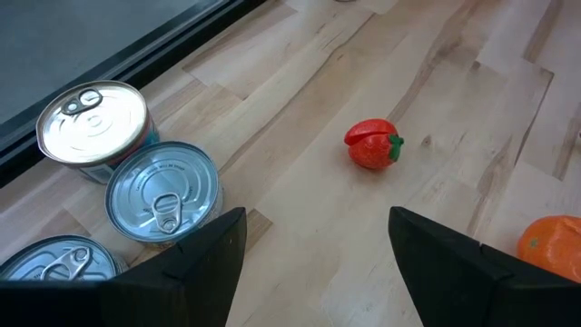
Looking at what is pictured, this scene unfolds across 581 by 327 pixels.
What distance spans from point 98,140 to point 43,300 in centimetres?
24.0

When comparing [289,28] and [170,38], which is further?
[289,28]

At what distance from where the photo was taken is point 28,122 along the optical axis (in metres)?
0.280

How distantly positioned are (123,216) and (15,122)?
176 mm

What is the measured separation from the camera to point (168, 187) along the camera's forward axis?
228mm

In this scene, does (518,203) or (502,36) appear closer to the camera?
(518,203)

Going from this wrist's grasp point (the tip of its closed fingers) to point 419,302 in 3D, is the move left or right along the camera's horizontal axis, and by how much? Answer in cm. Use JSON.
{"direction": "right", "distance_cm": 2.7}

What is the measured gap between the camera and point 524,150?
302 millimetres

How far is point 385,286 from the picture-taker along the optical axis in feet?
0.757

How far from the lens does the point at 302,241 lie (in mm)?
245

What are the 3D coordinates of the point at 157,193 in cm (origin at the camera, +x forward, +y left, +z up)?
(22.6, 10.5, -2.1)

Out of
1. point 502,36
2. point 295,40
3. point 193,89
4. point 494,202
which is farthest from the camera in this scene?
point 502,36

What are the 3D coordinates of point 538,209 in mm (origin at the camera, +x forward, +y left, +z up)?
(270, -228, -40)

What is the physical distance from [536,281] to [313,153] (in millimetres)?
235

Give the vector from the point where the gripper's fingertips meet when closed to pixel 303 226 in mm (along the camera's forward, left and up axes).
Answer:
(142, 1, -32)

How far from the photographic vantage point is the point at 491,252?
0.069 m

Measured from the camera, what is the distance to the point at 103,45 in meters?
0.336

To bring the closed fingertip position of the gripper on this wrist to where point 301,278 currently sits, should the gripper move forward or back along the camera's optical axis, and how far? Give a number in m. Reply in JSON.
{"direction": "forward", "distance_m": 0.121}

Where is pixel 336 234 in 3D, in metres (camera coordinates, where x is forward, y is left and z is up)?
(0.249, -0.037, -0.058)

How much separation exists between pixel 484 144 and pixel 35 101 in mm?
463

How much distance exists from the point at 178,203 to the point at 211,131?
3.78 inches

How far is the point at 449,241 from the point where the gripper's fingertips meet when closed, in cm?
4.6

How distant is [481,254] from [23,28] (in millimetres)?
497

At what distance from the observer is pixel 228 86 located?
1.059ft

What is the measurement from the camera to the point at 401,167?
0.932ft

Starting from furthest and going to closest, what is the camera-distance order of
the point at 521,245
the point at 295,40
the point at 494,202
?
the point at 295,40, the point at 494,202, the point at 521,245

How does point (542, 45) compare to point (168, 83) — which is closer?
point (168, 83)
